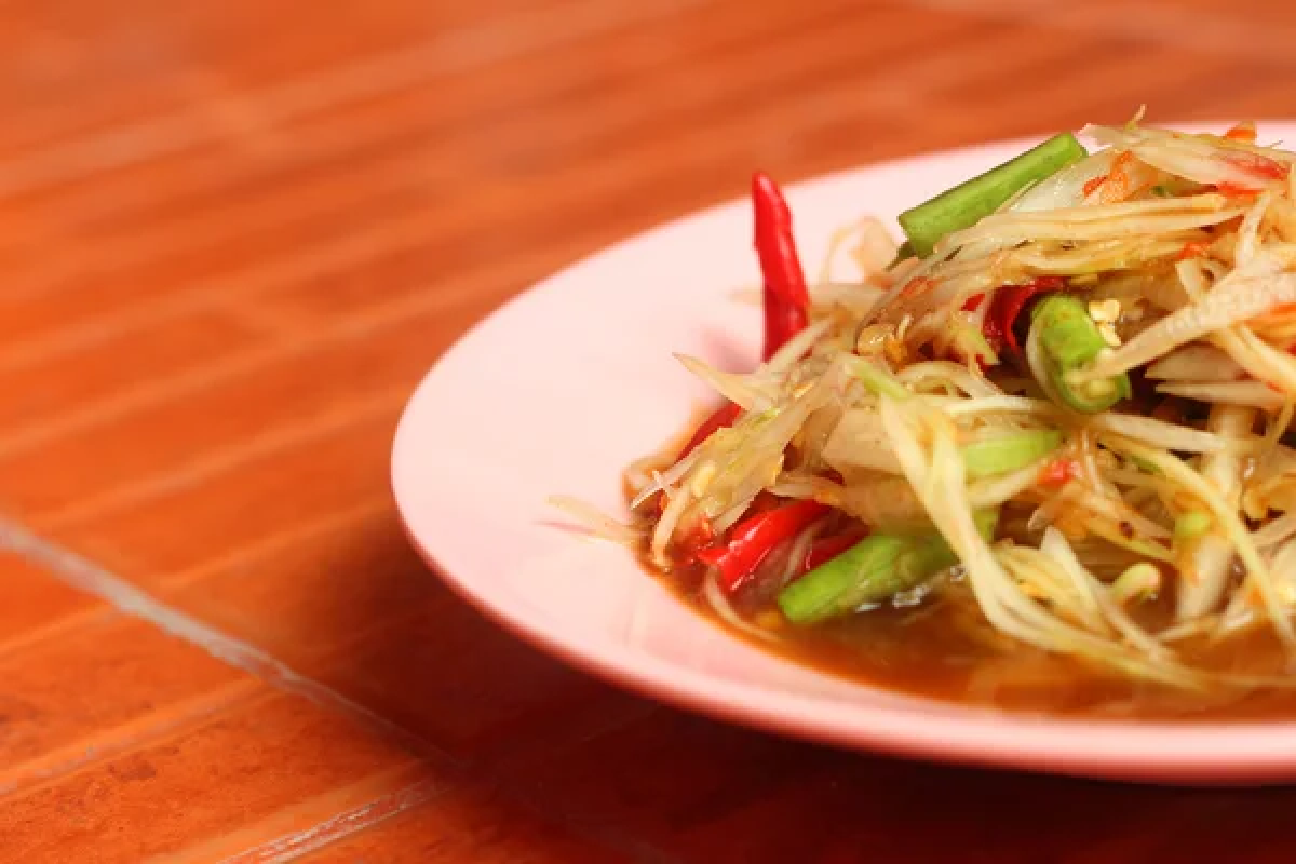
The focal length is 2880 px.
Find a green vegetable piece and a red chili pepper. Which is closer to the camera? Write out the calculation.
Green vegetable piece: pixel (871, 573), depth ~ 42.8 cm
Red chili pepper: pixel (778, 266), depth ~ 50.7 cm
Depths: 42.8 < 50.7
Closer: green vegetable piece
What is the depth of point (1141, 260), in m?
0.436
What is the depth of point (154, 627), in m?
0.497
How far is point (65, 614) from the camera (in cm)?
50.5
